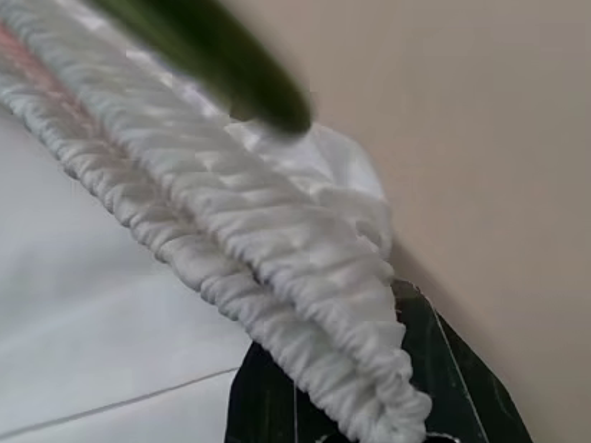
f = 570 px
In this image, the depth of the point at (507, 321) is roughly 12.7 centimetres.
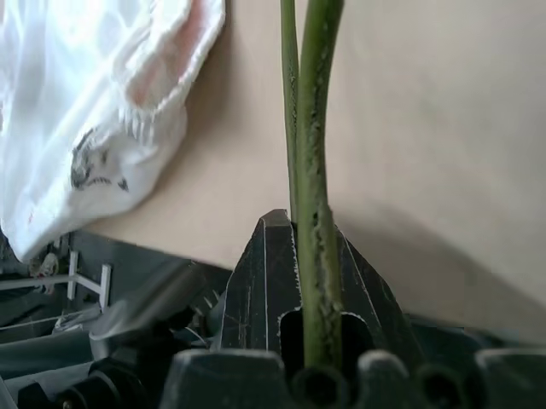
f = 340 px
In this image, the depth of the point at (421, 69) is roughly 9.6 centimetres.
